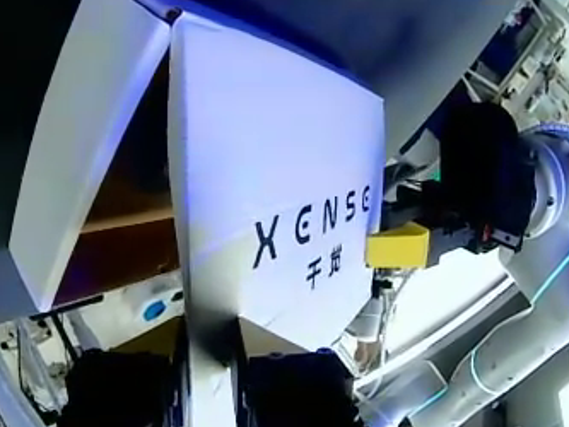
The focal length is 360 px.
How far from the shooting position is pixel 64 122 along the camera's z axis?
9.5cm

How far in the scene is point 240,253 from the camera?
0.109m

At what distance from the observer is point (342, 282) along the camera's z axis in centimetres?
19.6

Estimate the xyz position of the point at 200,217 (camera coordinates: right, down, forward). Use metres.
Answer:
(-0.022, 0.001, 0.092)

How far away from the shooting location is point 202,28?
0.078m

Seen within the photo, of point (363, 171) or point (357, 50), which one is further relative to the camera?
point (357, 50)

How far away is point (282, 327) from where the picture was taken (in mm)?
145

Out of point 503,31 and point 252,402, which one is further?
point 503,31

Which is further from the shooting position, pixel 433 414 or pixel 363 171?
pixel 433 414

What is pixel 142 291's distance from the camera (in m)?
2.424

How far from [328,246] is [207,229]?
8.4 centimetres

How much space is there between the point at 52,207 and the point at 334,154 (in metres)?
0.117

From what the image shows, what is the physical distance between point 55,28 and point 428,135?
4.594 m

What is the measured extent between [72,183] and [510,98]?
4834 mm

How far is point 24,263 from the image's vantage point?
0.424ft

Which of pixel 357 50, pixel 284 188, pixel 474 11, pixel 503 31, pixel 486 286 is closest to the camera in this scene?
pixel 284 188

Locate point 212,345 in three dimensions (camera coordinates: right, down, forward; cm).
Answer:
(-2.1, 4.2, 10.8)

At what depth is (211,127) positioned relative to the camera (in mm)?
88

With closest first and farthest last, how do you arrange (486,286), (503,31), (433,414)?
(433,414), (503,31), (486,286)

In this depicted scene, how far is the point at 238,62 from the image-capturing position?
0.092 meters

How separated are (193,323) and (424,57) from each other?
1.259 ft

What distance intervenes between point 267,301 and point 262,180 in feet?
0.149

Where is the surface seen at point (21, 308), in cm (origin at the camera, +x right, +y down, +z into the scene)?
(-18.1, 7.2, 19.9)
